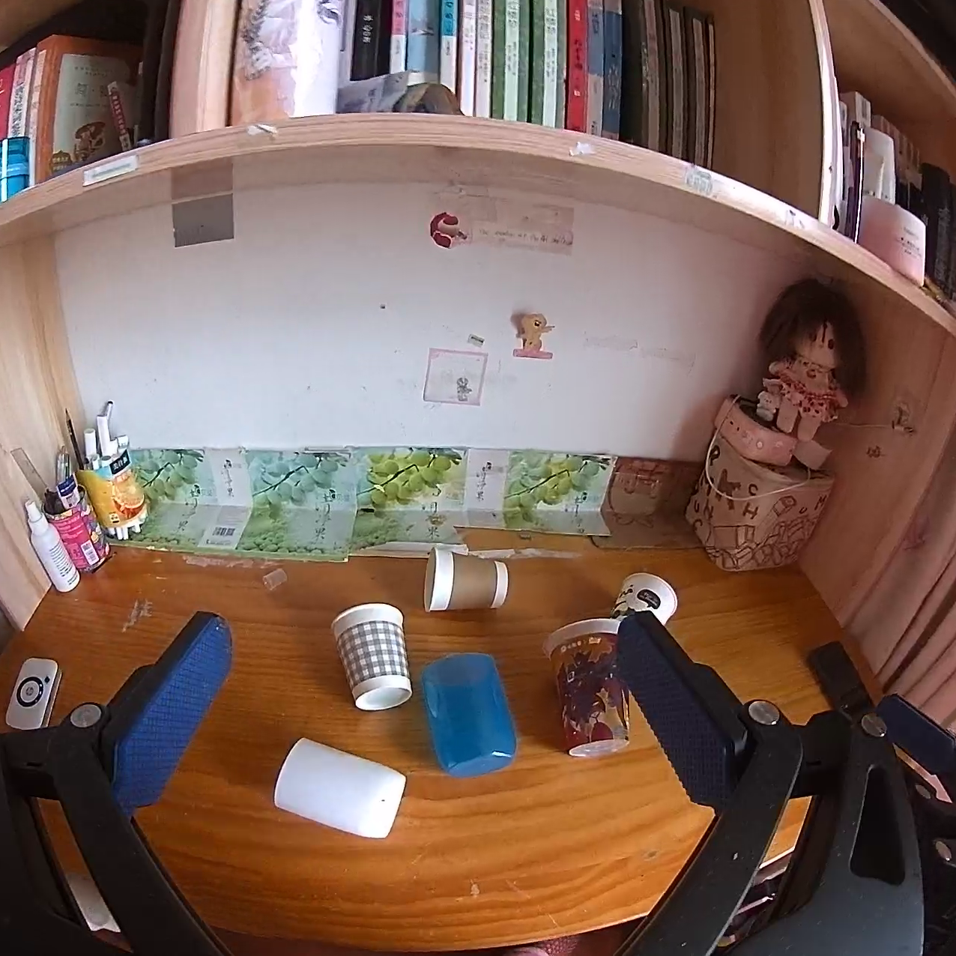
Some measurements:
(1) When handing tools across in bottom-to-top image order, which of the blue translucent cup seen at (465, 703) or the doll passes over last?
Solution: the doll
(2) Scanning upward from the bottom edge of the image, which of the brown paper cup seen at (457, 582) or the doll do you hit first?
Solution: the brown paper cup
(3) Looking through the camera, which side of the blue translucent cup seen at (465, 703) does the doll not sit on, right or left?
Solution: left
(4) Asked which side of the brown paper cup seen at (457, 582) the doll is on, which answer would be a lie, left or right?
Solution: left
